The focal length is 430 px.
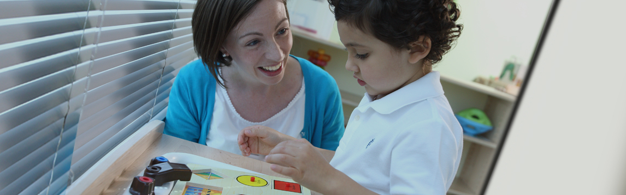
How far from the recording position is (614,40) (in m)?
1.07

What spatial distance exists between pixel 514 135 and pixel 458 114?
1.58m

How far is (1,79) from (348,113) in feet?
8.18

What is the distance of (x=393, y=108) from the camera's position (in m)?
0.86

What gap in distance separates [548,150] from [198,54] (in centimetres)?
105

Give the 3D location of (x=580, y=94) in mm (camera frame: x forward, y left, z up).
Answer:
(1128, -694, 7)

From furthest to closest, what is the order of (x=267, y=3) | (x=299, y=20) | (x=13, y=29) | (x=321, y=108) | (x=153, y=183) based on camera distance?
(x=299, y=20), (x=321, y=108), (x=267, y=3), (x=153, y=183), (x=13, y=29)

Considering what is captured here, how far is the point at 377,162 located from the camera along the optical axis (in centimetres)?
87

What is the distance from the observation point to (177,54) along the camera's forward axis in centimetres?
151

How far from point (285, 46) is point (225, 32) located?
19cm

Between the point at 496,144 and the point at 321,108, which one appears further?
the point at 496,144

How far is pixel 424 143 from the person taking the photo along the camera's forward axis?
759mm

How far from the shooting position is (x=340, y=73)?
302 cm

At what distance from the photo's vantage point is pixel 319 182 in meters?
0.74

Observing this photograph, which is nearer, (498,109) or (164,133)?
(164,133)

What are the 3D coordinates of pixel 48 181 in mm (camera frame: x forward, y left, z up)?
(751, 466, -149)

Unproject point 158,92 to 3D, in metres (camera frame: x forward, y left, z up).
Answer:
(1.38, 0.50, 0.02)

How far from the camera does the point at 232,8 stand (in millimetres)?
1211

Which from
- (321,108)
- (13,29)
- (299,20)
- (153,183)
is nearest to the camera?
(13,29)

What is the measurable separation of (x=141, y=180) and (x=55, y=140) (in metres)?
0.17

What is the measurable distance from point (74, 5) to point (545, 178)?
3.97 feet

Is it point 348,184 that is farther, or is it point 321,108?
point 321,108

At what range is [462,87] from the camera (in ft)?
9.71
